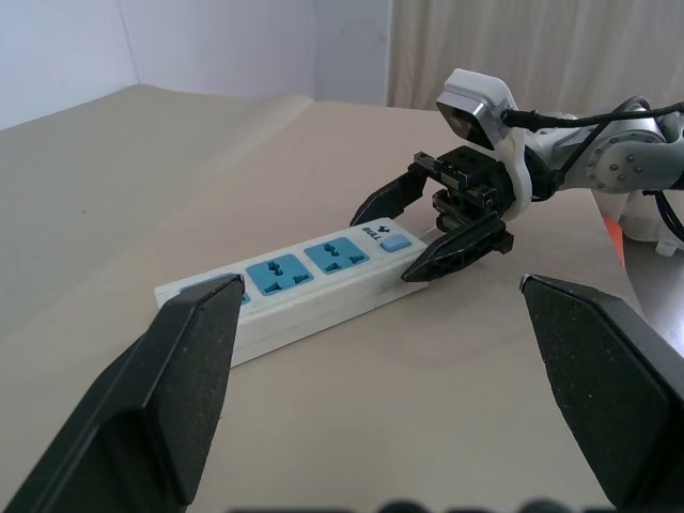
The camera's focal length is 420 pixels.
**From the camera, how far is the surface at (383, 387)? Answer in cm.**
I'd estimate 23.6 centimeters.

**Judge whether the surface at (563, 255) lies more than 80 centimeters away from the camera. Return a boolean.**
false

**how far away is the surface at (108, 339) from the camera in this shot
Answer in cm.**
27.2 centimeters, roughly.

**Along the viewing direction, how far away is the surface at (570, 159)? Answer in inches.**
The surface at (570, 159) sits about 11.9 inches away.

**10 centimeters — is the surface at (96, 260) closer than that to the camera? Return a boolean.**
false

